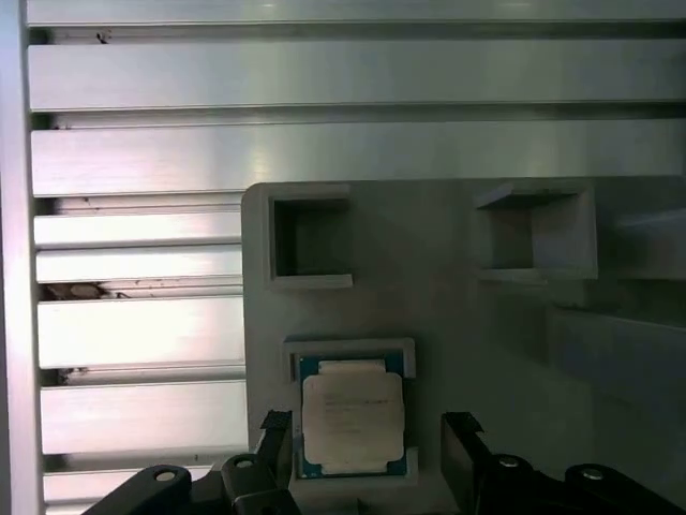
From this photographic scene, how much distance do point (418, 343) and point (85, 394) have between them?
0.516ft

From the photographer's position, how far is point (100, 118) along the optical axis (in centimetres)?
19.7

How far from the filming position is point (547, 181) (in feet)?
0.532

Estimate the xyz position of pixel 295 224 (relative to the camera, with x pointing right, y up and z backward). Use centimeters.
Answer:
(-2.1, 1.7, -19.1)

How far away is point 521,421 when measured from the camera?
199mm

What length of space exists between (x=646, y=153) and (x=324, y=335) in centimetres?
18.1

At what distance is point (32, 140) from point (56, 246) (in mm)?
50

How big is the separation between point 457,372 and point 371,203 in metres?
0.088

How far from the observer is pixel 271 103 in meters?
0.199

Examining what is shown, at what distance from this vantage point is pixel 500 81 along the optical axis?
20.4cm

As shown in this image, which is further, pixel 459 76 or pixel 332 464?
pixel 459 76

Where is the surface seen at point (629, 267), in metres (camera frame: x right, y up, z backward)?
(0.132, -0.002, -0.194)

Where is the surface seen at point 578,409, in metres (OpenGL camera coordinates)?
(0.112, -0.070, -0.200)

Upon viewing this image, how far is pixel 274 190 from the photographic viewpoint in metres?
0.157

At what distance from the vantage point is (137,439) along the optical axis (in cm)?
19.7

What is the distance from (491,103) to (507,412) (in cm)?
14.8

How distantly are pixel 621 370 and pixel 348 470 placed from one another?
115 millimetres

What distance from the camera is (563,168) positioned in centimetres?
20.5

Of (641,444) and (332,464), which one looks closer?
(332,464)

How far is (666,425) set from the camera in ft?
0.663

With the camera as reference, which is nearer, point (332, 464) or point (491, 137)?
point (332, 464)
